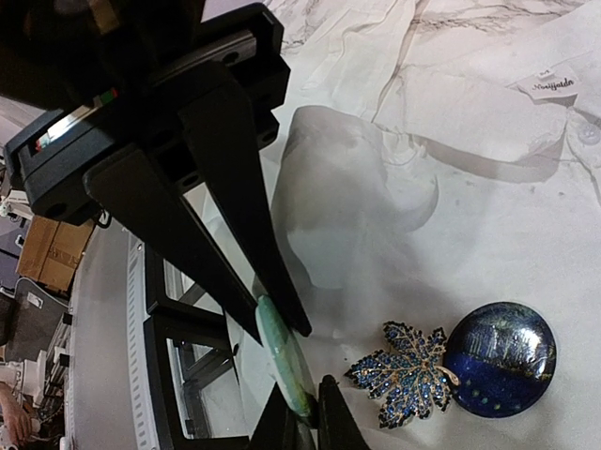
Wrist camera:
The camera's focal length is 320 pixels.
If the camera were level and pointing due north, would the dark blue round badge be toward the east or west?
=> east
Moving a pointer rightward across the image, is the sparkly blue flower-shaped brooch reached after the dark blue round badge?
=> no
